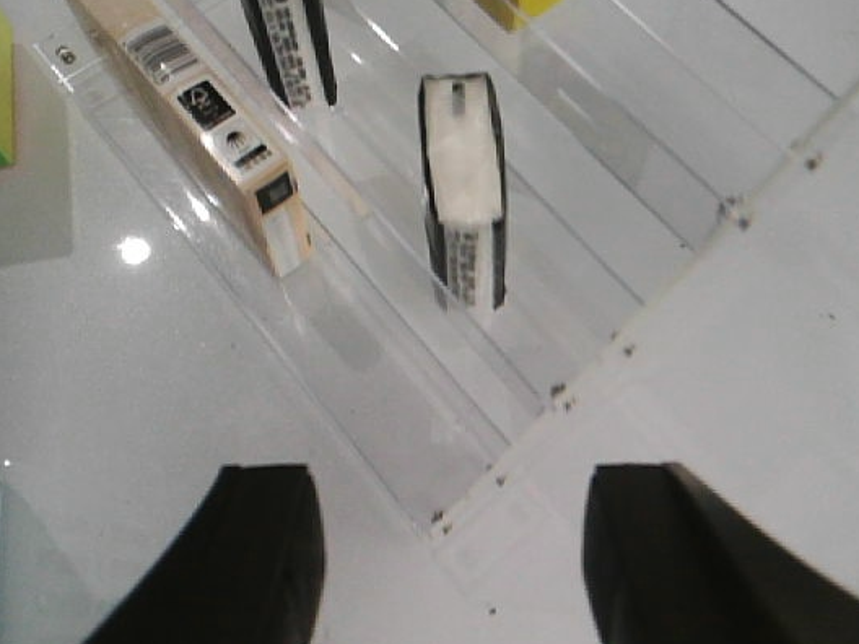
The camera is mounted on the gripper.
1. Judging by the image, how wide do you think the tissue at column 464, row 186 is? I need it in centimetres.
2.5
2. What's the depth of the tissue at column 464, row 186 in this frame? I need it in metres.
0.247
